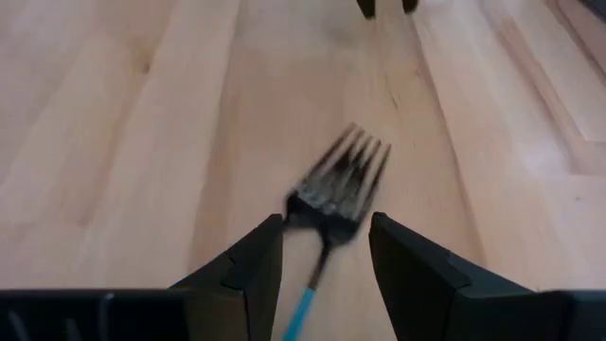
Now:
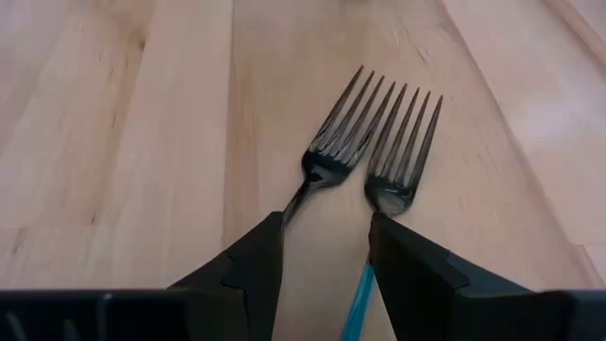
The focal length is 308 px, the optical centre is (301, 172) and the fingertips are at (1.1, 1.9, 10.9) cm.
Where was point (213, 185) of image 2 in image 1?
[190, 202]
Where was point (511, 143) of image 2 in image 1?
[459, 187]
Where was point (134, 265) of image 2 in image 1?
[112, 266]
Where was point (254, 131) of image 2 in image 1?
[233, 158]
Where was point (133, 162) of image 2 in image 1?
[124, 173]
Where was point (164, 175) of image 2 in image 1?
[148, 188]
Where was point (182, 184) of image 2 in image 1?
[162, 197]
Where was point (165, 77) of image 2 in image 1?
[162, 100]
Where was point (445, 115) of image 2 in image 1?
[400, 159]
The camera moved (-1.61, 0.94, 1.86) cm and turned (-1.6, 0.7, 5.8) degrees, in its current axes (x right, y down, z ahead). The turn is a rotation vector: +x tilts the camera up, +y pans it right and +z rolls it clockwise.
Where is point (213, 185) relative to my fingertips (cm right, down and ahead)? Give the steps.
In image 1: (190, 202)
Lens distortion: small
Corrected for the turn = (190, 202) rotated by (1.6, -0.7, -5.8) degrees = (189, 205)
Shift in x = 189 − 213 = -24 px
Pixels from centre = 189 − 301 = -112 px
Depth = (focal length × move right − pixels from centre × move ahead) ÷ shift = (308 × (-1.61) − (-112) × 1.86) ÷ (-24) = (-495.88 − (-208.32)) ÷ (-24) = -287.56 ÷ (-24) = 12.0 cm
Right of the camera = (x − centre x) × depth ÷ focal length = (213 − 301) × 12.0 ÷ 308 = -3.4 cm
Down from the camera = (y − centre y) × depth ÷ focal length = (185 − 172) × 12.0 ÷ 308 = 0.5 cm
From the fingertips = (right, down, depth) − fingertips = (-3.4, 0.5, 12.0) − (1.1, 1.9, 10.9) = (-4.5, -1.4, 1.1) cm
Between the fingers? maybe
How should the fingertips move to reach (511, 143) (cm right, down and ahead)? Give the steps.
In image 1: (459, 187)
Lens distortion: small
Corrected for the turn = (459, 187) rotated by (1.6, -0.7, -5.8) degrees = (455, 163)
Shift in x = 455 − 511 = -56 px
Pixels from centre = 455 − 301 = 154 px
Depth = (focal length × move right − pixels from centre × move ahead) ÷ shift = (308 × (-1.61) − 154 × 1.86) ÷ (-56) = (-495.88 − 286.44) ÷ (-56) = -782.32 ÷ (-56) = 14.0 cm
Right of the camera ≈ 9.7 cm
Down from the camera ≈ -1.3 cm
From the fingertips = (right, down, depth) − fingertips = (9.7, -1.3, 14.0) − (1.1, 1.9, 10.9) = (8.6, -3.2, 3.1) cm
Between the fingers? no
